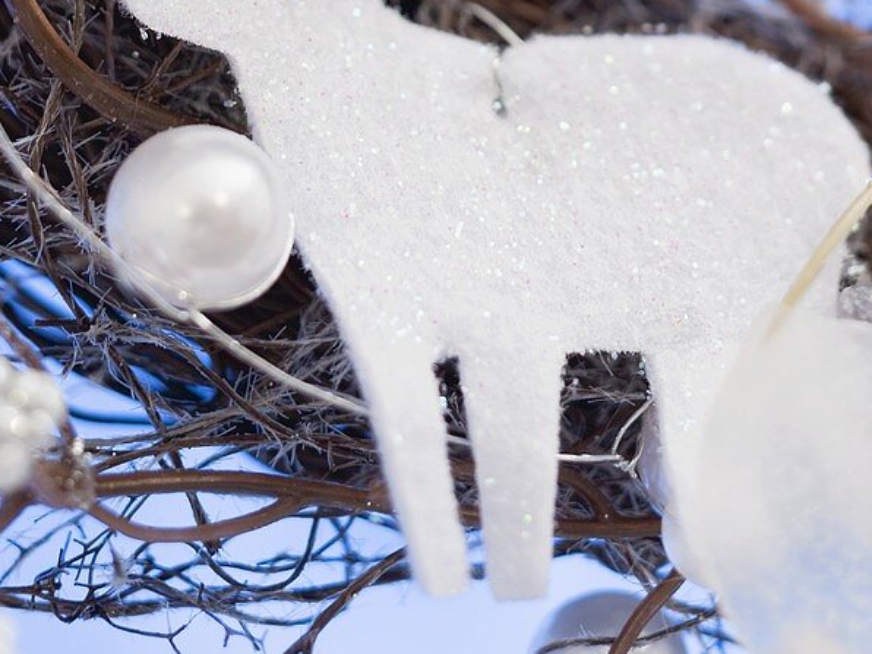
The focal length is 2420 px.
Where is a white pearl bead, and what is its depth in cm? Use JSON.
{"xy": [201, 215], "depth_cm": 19.3}
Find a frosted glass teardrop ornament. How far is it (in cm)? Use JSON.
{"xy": [858, 508], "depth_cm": 19.3}
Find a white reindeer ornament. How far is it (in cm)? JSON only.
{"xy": [474, 145], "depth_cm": 21.5}
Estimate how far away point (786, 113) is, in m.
0.22
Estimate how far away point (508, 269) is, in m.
0.21
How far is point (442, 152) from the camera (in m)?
0.21
